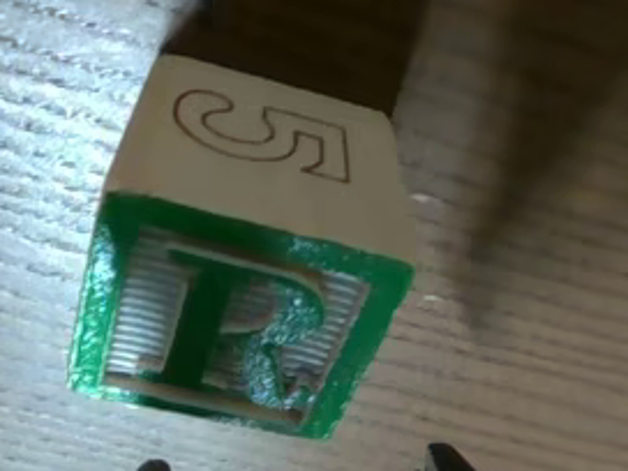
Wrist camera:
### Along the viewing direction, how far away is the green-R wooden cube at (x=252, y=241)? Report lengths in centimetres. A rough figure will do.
7 centimetres

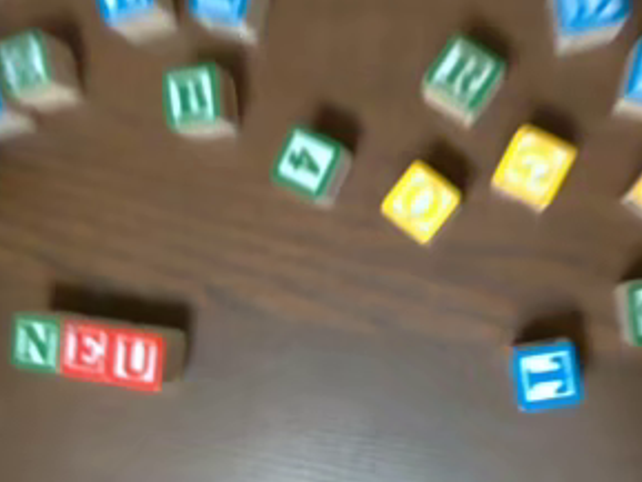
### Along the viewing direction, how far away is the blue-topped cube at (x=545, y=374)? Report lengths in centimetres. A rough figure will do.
35 centimetres

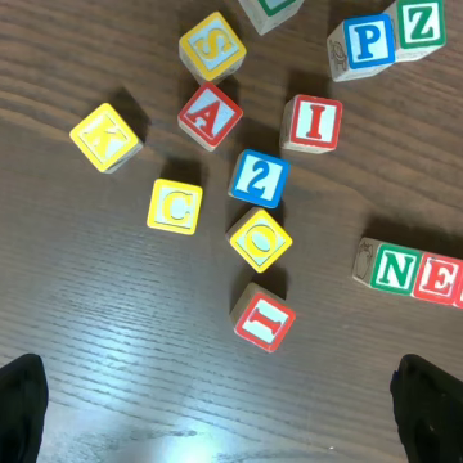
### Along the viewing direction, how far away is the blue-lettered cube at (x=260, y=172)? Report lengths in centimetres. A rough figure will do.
25 centimetres

